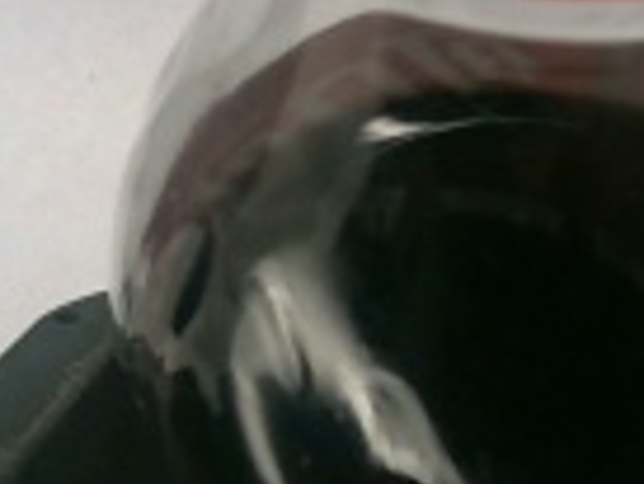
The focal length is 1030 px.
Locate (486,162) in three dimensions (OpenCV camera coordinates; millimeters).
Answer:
(11, -5, 67)

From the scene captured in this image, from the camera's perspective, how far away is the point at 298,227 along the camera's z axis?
2.79 inches

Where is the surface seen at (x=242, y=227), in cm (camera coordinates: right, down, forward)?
(-0.5, -0.1, 7.3)

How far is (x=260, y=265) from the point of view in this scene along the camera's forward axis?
7.2cm

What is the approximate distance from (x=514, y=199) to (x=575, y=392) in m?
0.013

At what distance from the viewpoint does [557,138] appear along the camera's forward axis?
66mm

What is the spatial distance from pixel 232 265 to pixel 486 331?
0.019m

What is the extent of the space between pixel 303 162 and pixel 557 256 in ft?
0.063

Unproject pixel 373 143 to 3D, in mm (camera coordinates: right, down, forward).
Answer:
(4, -7, 70)

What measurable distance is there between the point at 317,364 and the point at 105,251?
0.139m

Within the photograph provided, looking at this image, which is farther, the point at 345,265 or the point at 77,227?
the point at 77,227

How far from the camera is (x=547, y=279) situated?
64 millimetres

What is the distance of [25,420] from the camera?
0.075m

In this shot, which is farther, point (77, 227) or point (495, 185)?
point (77, 227)

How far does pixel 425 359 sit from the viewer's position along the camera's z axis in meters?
0.065

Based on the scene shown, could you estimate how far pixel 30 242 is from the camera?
205 mm

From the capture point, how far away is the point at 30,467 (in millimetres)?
72

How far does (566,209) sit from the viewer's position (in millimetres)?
65

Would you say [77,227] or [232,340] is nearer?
[232,340]
